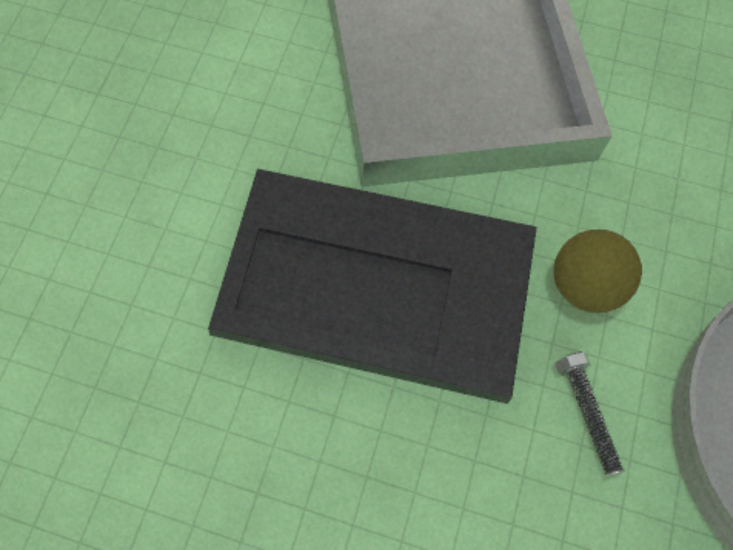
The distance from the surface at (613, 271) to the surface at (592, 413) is 0.058 m.
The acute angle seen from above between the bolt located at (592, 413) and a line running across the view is 75°.
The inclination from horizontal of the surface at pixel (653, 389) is 0°.
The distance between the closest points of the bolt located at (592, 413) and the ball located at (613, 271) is 0.018 m.
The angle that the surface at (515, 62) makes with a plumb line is 90°.
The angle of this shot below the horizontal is 65°.
